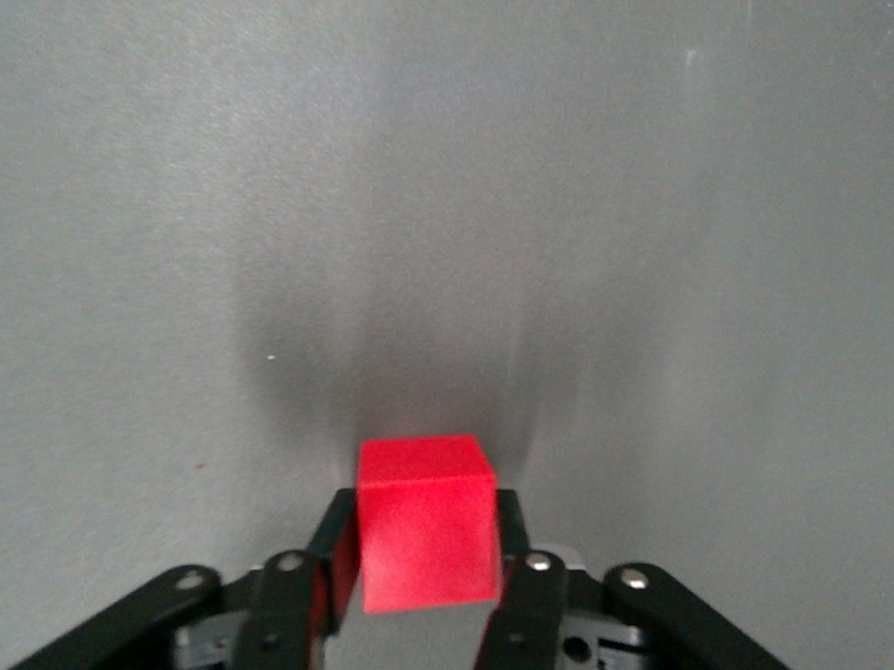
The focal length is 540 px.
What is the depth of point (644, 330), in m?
0.178
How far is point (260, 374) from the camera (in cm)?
15.8
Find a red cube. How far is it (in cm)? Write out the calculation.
Position in the image: (426, 489)
Edges: (423, 437), (433, 604)
Apparent size = √((433 - 423)² + (604 - 437)²) = 167 px
Actual size ≈ 4.6 cm
Distance = focal length · actual size / apparent size = 540 · 4.6 / 167 = 14.9 cm
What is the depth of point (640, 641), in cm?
9.8
